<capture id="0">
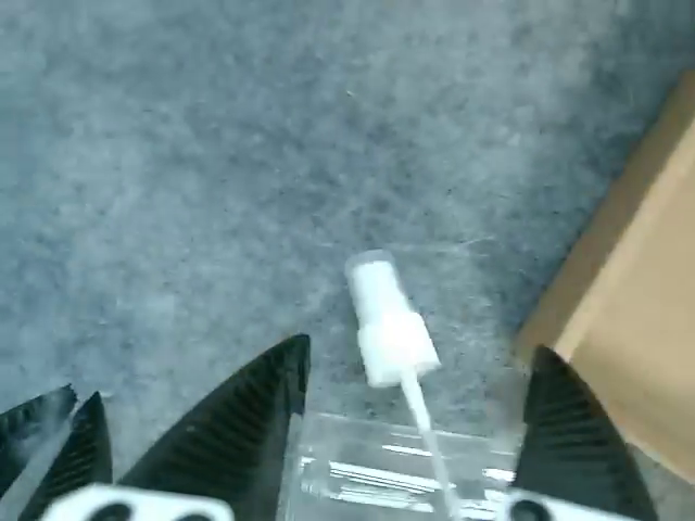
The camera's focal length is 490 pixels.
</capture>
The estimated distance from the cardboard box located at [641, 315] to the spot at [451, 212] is 7.3 cm.
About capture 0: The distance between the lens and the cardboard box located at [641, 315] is 16.6 cm.
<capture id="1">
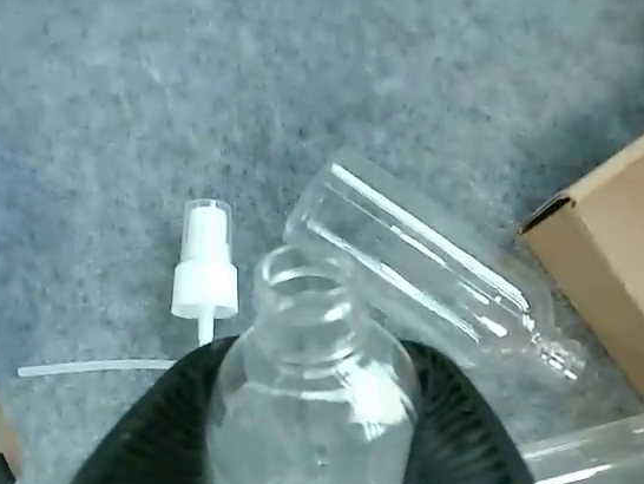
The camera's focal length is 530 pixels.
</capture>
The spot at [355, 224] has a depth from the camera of 21.2 cm.
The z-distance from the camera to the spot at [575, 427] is 19.4 cm.
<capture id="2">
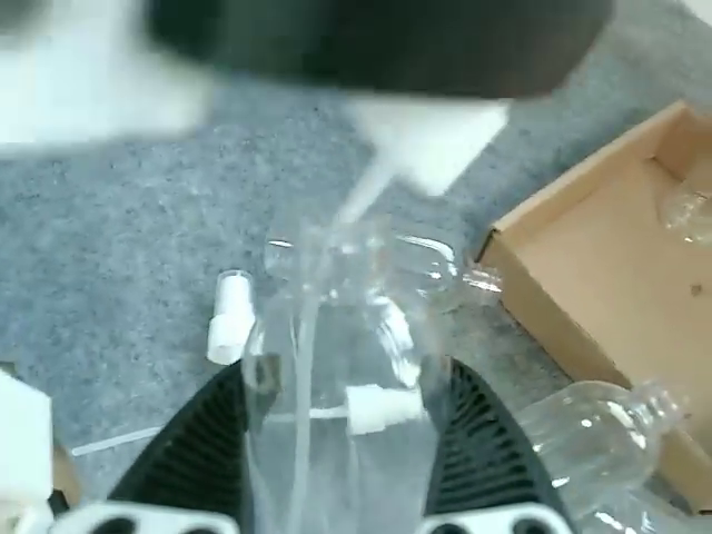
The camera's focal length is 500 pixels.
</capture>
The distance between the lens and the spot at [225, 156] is 29.6 cm.
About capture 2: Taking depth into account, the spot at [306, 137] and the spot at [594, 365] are 20.4 cm apart.
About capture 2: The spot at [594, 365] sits 21.8 cm from the camera.
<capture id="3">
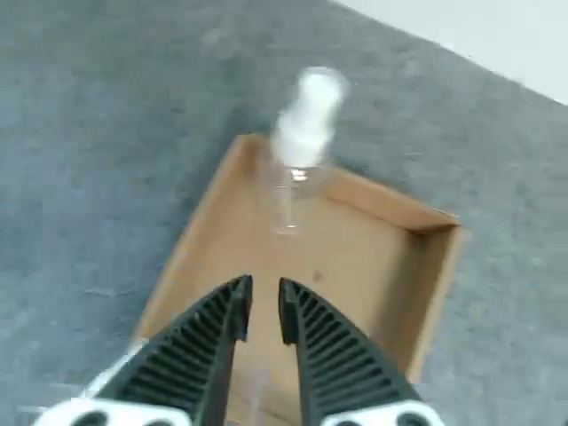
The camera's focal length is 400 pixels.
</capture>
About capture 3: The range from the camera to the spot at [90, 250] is 27.0 cm.
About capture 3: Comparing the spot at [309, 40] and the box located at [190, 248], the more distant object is the spot at [309, 40].
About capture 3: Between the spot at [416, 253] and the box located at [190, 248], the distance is 15.1 cm.
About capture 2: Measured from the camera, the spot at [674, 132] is 29.1 cm away.
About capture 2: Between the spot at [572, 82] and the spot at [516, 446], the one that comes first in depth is the spot at [516, 446].
